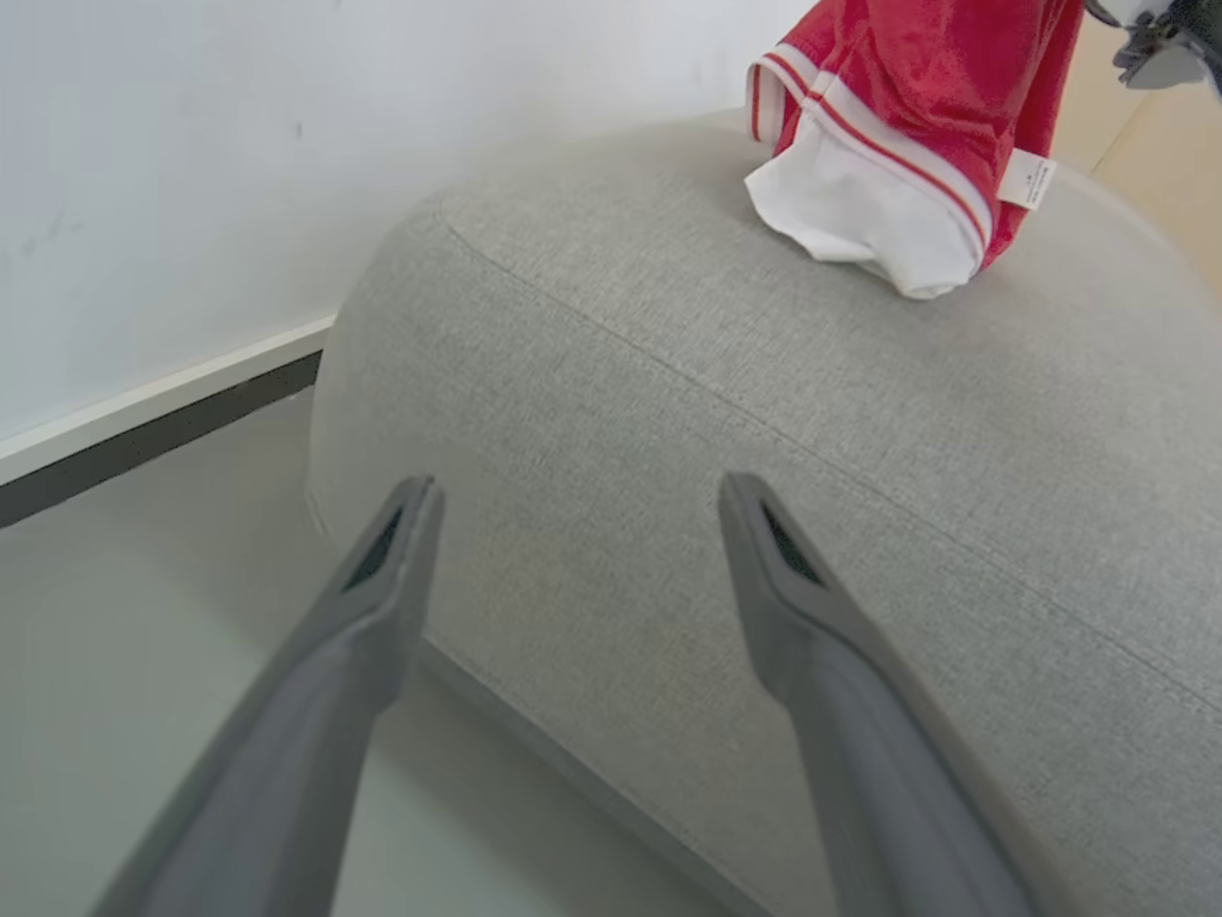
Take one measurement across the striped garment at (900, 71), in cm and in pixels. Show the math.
True span ≈ 12.5 cm
Edges: (780, 41), (1057, 111)
Span in pixels = √((1057 − 780)² + (111 − 41)²) = 286 px
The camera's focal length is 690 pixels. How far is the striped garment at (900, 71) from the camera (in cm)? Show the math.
Depth = focal length × true span / span in pixels = 690 × 12.5 / 286 = 30.2 cm
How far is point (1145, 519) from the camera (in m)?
0.267
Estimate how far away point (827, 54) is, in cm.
30.4
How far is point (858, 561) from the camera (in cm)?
26.4
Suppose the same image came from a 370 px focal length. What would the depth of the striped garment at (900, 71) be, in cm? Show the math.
Depth = focal length × true span / span in pixels = 370 × 12.5 / 286 = 16.2 cm
